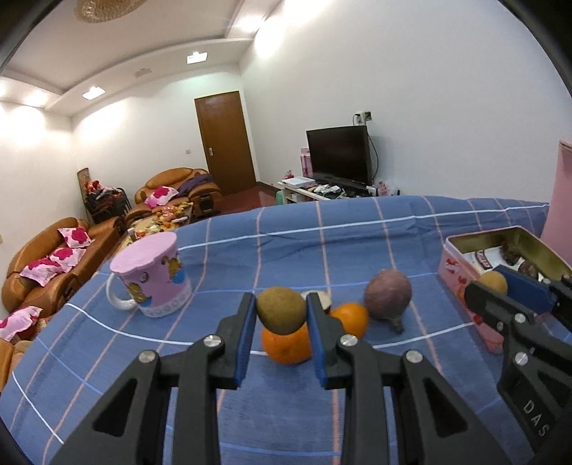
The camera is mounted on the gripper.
the spot at (372, 77)-to-spot at (97, 257) depth gap: 0.666 m
the spot at (450, 246) observed depth: 0.199 m
range the spot at (288, 139) to the spot at (199, 295): 2.819 m
